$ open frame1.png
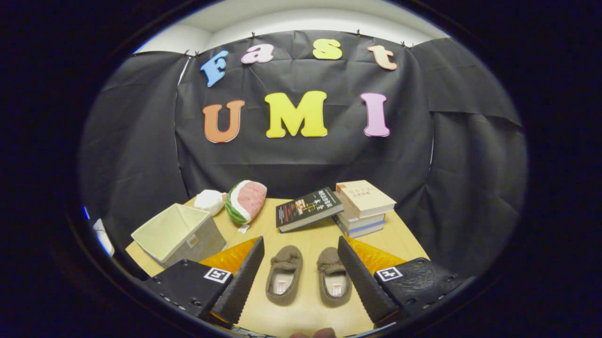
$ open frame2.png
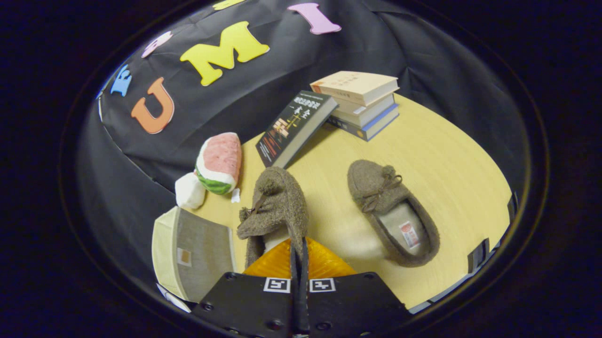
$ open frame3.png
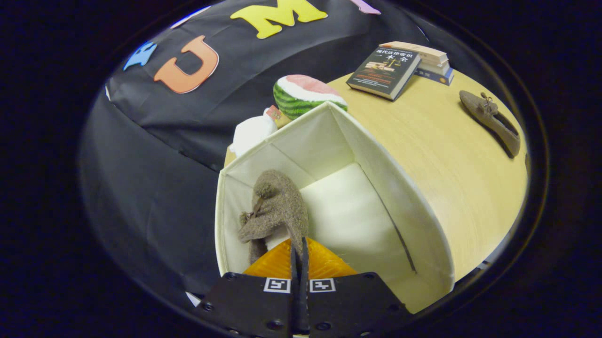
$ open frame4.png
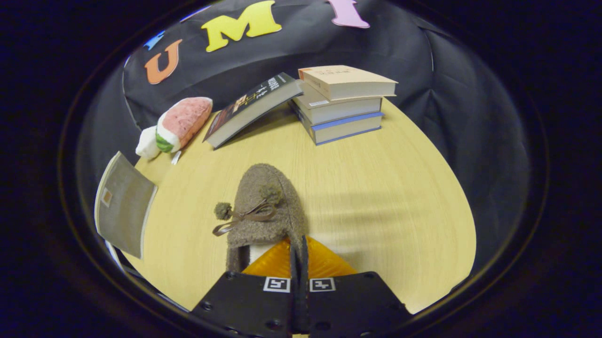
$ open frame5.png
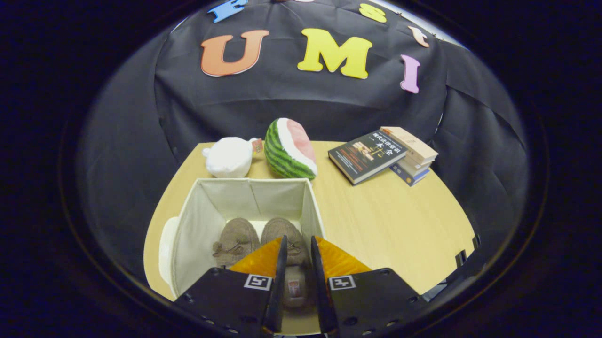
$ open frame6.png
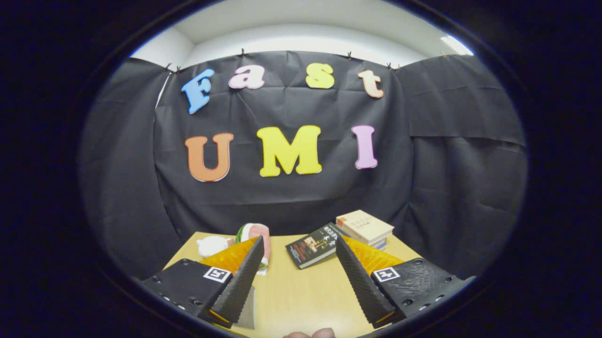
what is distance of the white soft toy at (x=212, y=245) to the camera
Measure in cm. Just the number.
47.2
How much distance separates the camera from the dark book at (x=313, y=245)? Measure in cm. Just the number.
56.9
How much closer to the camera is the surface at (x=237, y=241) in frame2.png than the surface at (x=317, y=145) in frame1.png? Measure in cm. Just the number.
51.4
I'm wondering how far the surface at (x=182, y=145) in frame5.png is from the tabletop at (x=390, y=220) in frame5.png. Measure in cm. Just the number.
103.3
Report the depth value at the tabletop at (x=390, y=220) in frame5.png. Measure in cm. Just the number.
36.2
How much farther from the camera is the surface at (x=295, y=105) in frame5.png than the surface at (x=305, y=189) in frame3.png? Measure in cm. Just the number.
34.2
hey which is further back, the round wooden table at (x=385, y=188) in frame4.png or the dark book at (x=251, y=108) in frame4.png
dark book
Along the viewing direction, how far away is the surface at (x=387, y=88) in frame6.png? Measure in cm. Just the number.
87.1
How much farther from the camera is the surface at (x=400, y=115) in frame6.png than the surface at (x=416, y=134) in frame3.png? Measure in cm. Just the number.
65.1
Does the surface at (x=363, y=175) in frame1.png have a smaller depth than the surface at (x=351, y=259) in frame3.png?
no
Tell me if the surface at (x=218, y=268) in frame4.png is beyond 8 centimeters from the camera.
yes
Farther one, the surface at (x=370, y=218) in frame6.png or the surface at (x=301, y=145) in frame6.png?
surface at (x=301, y=145) in frame6.png
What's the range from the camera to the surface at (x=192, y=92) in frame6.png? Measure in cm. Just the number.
64.5
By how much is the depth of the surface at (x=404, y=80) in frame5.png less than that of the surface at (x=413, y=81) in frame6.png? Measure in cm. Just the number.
17.9
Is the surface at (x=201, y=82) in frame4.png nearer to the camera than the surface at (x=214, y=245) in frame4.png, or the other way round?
surface at (x=214, y=245) in frame4.png
